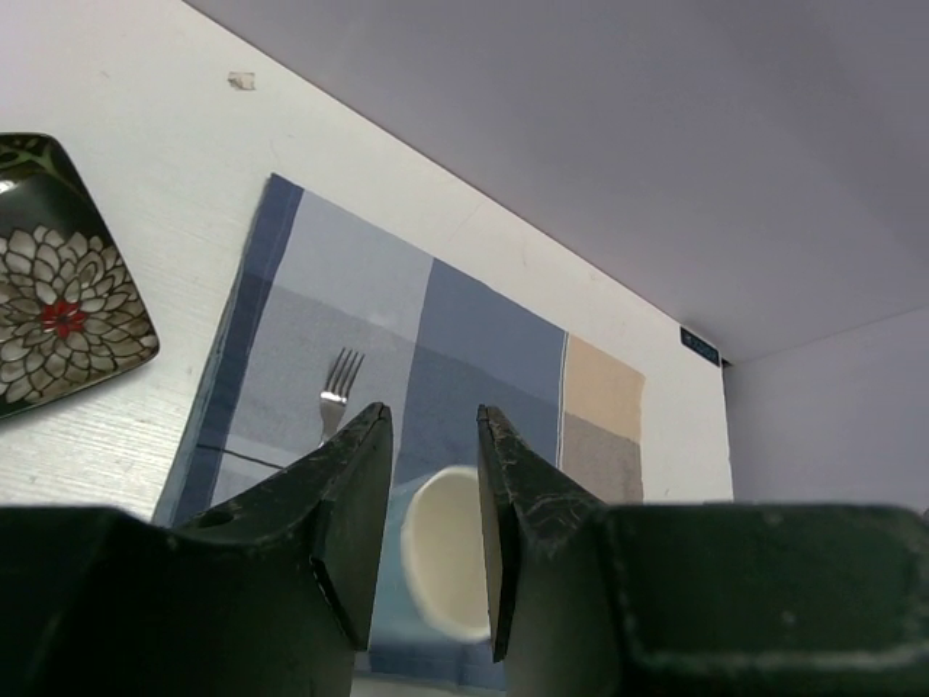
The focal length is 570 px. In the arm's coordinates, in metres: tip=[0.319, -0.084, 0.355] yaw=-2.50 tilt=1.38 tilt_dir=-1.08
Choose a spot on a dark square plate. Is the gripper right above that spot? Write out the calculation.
Dark square plate: pixel (58, 311)
Going straight down, the gripper lands at: (147, 544)
Gap right in the picture ~ -0.092 m
Gap up in the picture ~ 0.150 m
Picture right, in the arm's axes = (cos(yaw), sin(yaw)) = (cos(-2.50), sin(-2.50)) = (-0.801, -0.598)
Picture up, in the arm's axes = (-sin(yaw), cos(yaw)) = (0.598, -0.801)
Move = gap right * picture right + gap up * picture up = -0.092 * (-0.801, -0.598) + 0.150 * (0.598, -0.801) = (0.163, -0.065) m
Goal = tip + move = (0.319, -0.084) + (0.163, -0.065) = (0.482, -0.149) m
Distance to move = sqrt(0.163**2 + (-0.065)**2) = 0.175 m
Lined up (within 0.02 m)? 0.175 >= 0.02, so no
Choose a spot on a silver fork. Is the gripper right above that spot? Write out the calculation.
Silver fork: pixel (337, 389)
Going straight down, the gripper lands at: (147, 544)
Gap right in the picture ~ 0.126 m
Gap up in the picture ~ 0.144 m
Picture right, in the arm's axes = (cos(yaw), sin(yaw)) = (cos(-2.50), sin(-2.50)) = (-0.801, -0.598)
Picture up, in the arm's axes = (-sin(yaw), cos(yaw)) = (0.598, -0.801)
Move = gap right * picture right + gap up * picture up = 0.126 * (-0.801, -0.598) + 0.144 * (0.598, -0.801) = (-0.015, -0.191) m
Goal = tip + move = (0.319, -0.084) + (-0.015, -0.191) = (0.304, -0.275) m
Distance to move = sqrt((-0.015)**2 + (-0.191)**2) = 0.192 m
Lined up (within 0.02 m)? 0.192 >= 0.02, so no
